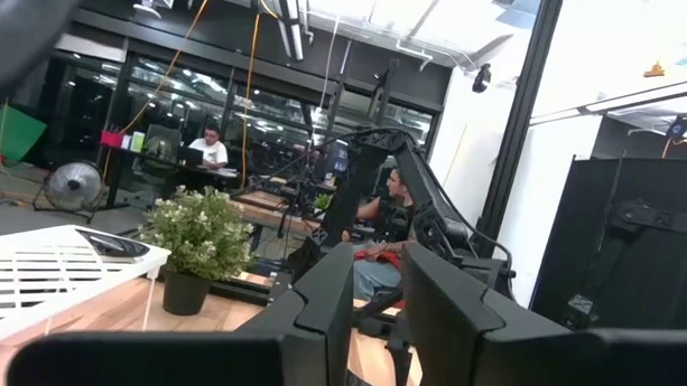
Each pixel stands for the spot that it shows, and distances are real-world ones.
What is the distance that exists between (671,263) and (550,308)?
92.3 centimetres

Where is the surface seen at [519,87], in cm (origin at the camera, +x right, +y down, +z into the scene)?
(36.5, -21.8, 74.9)

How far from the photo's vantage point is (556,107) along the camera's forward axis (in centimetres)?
333.5

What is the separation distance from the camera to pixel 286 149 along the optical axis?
4.075m

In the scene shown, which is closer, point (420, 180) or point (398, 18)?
point (420, 180)

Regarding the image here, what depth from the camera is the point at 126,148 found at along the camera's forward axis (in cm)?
358.7

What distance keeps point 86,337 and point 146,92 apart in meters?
4.634

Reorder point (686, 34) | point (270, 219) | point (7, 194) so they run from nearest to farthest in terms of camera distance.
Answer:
point (270, 219), point (686, 34), point (7, 194)

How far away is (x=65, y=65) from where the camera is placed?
394.0 cm

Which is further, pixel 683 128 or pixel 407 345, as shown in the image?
pixel 683 128

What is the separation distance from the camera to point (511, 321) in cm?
6.0

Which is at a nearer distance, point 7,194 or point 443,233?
point 443,233

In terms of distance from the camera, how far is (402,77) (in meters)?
4.272

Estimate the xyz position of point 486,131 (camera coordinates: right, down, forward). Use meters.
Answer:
(1.585, -0.681, 4.000)

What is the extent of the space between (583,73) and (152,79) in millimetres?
4240

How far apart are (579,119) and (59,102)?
5.202 meters

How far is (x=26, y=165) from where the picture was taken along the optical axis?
12.711 feet

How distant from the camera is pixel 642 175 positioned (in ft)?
6.549

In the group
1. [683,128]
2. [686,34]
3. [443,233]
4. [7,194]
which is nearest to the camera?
[443,233]

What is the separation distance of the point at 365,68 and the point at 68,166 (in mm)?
3151

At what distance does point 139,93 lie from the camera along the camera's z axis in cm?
398.5

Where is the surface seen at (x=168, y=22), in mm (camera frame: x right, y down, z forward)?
(-1920, -1871, 3997)

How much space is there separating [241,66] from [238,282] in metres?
3.749
